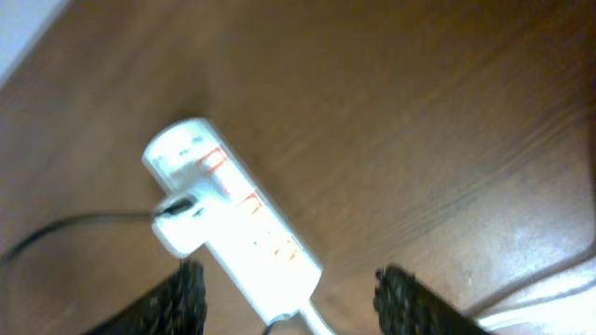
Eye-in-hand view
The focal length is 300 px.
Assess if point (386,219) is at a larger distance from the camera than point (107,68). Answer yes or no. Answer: No
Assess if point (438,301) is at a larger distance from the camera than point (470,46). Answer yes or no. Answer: No
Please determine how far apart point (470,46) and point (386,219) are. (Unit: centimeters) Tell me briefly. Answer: Going straight from point (470,46) to point (386,219) covers 15.1 centimeters.
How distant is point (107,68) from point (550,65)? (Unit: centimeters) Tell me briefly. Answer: The actual distance between point (550,65) and point (107,68) is close to 38.3 centimeters.
